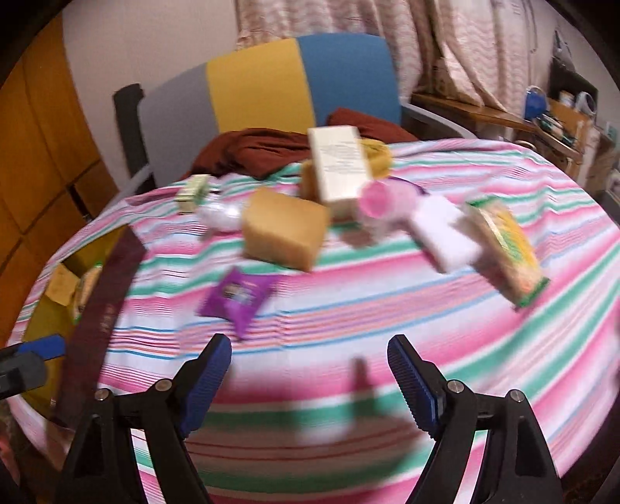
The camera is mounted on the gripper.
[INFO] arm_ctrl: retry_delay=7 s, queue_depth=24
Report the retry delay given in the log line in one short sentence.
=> The retry delay is 7 s.
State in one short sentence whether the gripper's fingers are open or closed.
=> The gripper's fingers are open.
Which one's further back, the pink cup at <378, 200> or the cream carton at <341, 167>? Answer in JSON.
=> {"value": "cream carton"}
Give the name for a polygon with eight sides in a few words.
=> An octagon
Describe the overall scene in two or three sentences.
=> A table covered with a striped cloth holds a scattering of small items, including boxes, packets and a brown block, with an open container on the left. A chair with a grey, yellow and blue backrest stands behind it, in front of patterned curtains. Dark gripper fingers reach in from the bottom of the view.
distance from camera to the small cream-green box at <192, 194>? [cm] Answer in JSON.
=> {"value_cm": 31}
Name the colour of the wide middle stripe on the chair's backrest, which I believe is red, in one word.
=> Yellow
